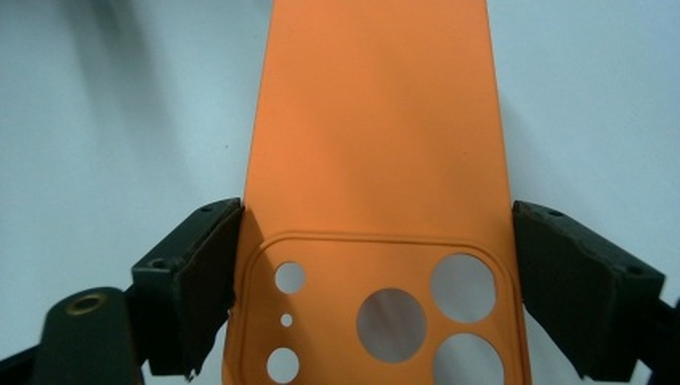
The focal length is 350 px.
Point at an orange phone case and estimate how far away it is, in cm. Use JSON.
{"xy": [379, 191], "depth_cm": 8.6}
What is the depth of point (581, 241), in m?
0.07
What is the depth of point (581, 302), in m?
0.06
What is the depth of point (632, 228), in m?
0.15
